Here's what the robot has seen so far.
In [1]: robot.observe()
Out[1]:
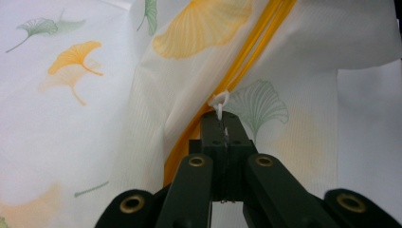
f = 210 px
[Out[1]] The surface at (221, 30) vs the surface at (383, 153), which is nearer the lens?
the surface at (221, 30)
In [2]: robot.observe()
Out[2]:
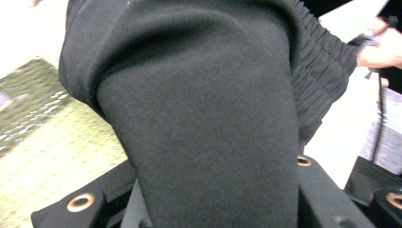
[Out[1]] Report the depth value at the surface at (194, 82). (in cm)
9.6 cm
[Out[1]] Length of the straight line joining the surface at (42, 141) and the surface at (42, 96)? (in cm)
5.0 cm
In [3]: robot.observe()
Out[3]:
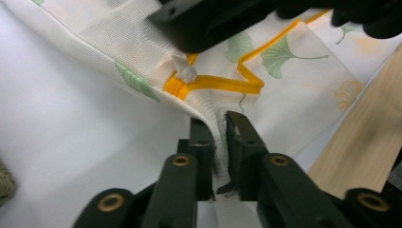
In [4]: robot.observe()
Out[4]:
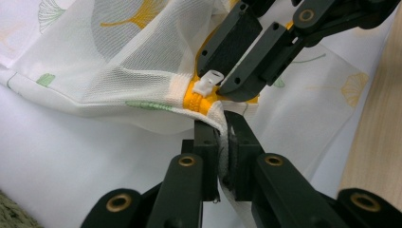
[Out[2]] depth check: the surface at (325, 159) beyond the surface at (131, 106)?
yes
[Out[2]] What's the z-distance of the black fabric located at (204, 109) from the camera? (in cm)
5.8 cm
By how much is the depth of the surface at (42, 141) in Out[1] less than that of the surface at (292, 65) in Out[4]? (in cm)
4.9 cm
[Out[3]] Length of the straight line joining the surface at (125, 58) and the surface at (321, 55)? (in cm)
20.3 cm
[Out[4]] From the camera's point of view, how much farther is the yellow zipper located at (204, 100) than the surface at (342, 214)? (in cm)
3.1 cm
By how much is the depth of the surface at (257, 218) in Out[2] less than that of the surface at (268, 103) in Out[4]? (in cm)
12.6 cm
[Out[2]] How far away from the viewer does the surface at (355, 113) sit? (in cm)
45.1 cm
